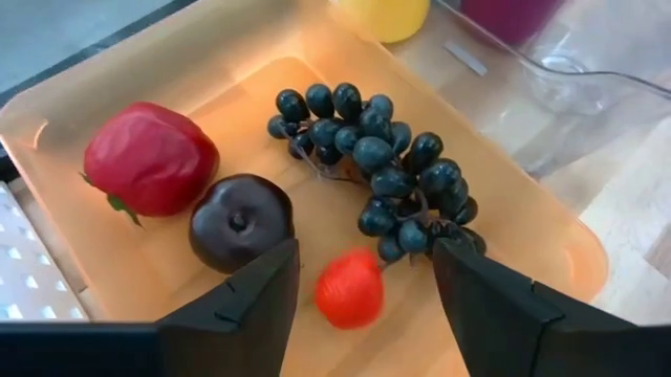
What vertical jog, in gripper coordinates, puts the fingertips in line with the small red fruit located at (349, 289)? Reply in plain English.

For the arm to point straight at the small red fruit located at (349, 289), its up/down shift in gripper coordinates is 5 cm down.

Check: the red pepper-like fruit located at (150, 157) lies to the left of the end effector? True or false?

true

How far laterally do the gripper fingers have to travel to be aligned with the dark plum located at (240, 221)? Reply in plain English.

6 cm to the left to line up with the dark plum located at (240, 221).

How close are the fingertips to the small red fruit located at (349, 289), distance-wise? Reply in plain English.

Around 7 cm to the small red fruit located at (349, 289).

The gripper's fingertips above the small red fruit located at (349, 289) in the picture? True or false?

True.

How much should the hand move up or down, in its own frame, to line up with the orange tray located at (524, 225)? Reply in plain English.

The gripper's vertical error to the orange tray located at (524, 225), expressed in its own frame, is 2 cm down.

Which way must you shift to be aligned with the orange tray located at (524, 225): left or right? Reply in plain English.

I'm going with right.

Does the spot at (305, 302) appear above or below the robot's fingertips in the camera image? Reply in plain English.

In the camera image, the spot at (305, 302) is below the robot's fingertips.

